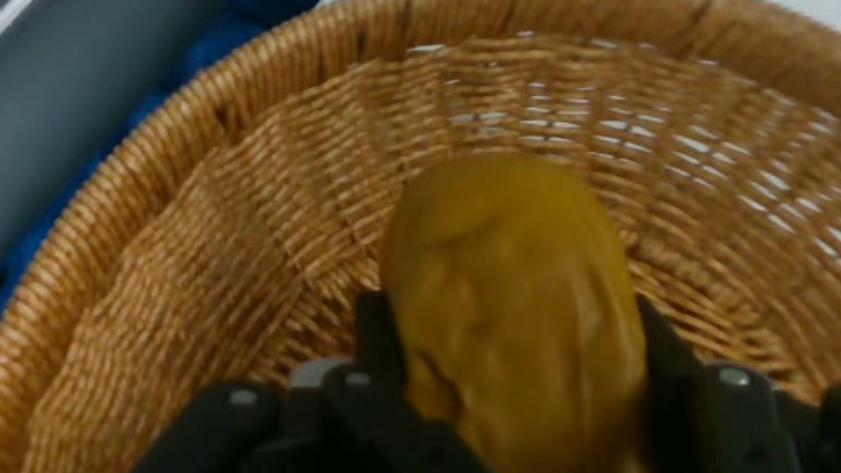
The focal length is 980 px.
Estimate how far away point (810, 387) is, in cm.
27.8
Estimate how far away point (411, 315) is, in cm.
16.0
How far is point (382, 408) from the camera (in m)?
0.12
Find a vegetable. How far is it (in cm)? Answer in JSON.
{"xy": [519, 312], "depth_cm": 15.5}
